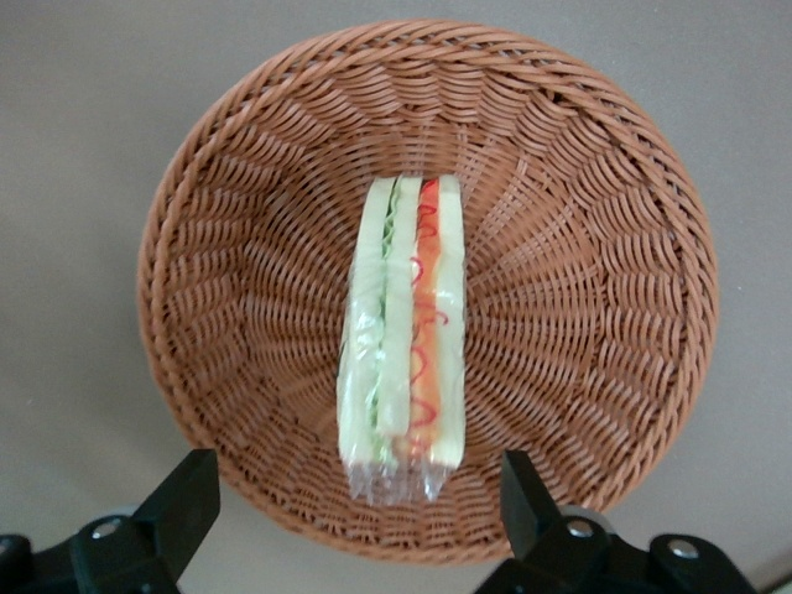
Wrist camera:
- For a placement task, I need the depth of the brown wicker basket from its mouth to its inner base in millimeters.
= 46
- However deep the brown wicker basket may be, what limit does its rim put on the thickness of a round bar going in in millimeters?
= 272
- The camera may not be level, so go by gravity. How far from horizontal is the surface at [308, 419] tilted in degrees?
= 15
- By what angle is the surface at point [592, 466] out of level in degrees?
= 55
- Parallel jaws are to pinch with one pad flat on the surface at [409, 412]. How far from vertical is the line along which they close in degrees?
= 36
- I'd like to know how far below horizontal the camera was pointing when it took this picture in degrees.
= 73
